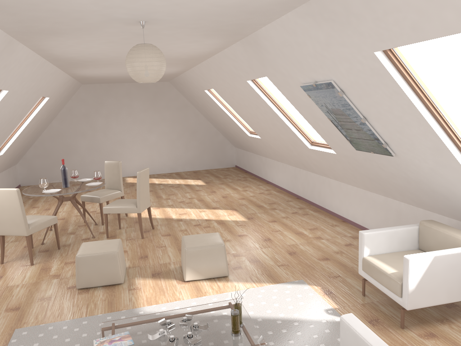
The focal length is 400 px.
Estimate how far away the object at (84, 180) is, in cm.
652.3
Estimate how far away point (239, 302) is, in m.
3.03
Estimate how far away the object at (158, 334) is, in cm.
300.7
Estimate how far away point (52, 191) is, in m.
5.73
